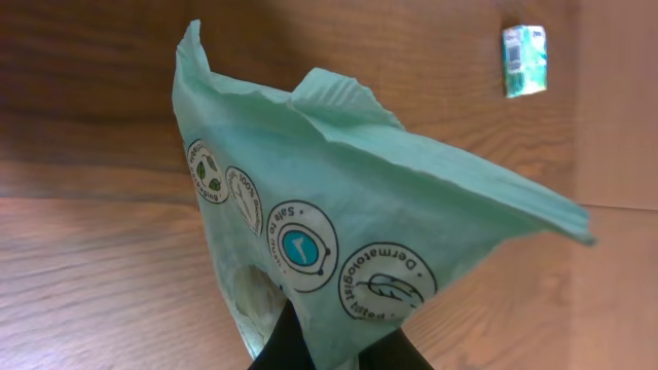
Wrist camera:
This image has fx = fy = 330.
Does the camera see point 353,164 at a greater distance than point 365,82? Answer: nope
Can you tell how far point 352,182 is from the camera, in inches? Answer: Looks like 2.9 inches.
Give me the depth of point 554,85. Use inches. Answer: Maybe 19.7 inches.
Report the depth value at point 25,213. Use inches. Answer: Close to 5.2 inches.
